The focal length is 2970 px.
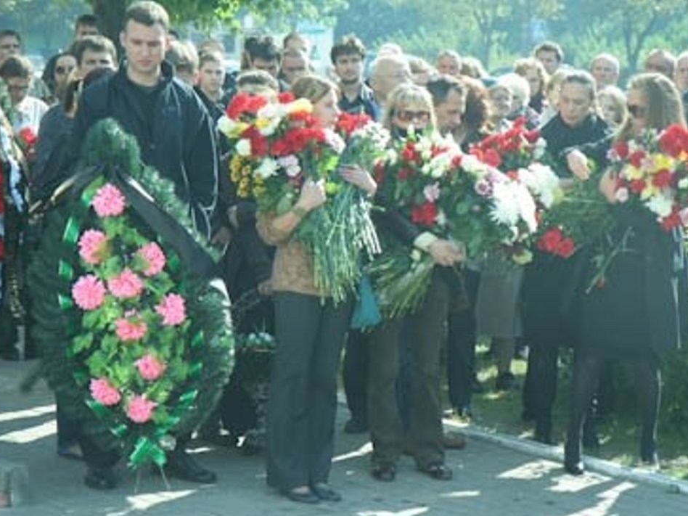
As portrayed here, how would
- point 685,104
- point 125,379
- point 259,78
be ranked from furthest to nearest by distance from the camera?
point 685,104
point 259,78
point 125,379

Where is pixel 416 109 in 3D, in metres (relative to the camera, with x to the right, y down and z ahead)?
(0.39, -0.80, 16.02)

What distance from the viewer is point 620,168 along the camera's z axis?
15905mm

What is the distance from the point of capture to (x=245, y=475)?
15.6 meters

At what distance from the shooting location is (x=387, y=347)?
15760 millimetres

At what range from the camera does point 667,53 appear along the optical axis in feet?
83.0

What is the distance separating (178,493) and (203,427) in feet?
6.38

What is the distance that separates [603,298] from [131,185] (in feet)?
10.5

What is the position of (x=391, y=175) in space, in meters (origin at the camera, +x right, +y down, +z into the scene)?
(0.25, -0.43, 15.43)

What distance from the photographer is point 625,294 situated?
1613 centimetres

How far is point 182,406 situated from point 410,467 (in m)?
2.17

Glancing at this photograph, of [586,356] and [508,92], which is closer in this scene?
[586,356]

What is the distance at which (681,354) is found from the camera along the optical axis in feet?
58.2

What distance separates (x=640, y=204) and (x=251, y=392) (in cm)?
238

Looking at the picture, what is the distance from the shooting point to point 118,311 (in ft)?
46.6

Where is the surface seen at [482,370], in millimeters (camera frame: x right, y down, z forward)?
(989, 804, 21215)

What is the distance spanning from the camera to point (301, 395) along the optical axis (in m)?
14.8

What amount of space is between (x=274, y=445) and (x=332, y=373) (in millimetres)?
476

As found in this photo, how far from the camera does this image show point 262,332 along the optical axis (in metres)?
16.7

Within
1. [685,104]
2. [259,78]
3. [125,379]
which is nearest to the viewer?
[125,379]

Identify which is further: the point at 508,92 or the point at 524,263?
the point at 508,92

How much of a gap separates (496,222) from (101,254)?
220cm

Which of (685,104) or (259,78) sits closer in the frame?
(259,78)
